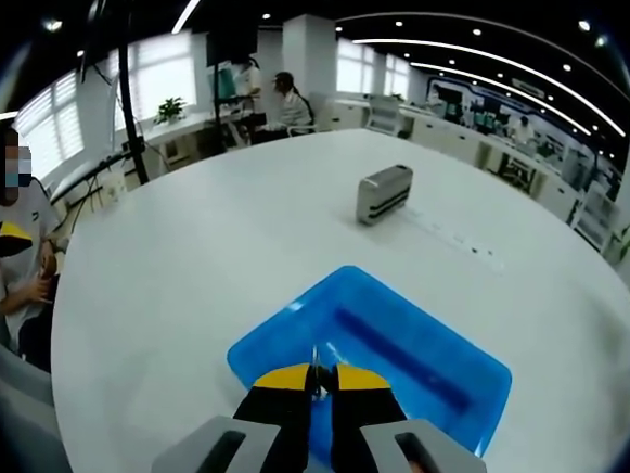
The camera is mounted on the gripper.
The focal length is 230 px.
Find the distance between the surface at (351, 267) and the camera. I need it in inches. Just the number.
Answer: 7.2
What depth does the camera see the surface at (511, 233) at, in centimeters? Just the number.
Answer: 33.0
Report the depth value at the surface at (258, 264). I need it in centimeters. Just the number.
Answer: 25.9
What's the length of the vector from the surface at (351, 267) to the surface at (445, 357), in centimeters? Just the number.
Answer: 10.6
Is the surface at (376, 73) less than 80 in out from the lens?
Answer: No
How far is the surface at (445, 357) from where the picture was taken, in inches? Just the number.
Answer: 5.4
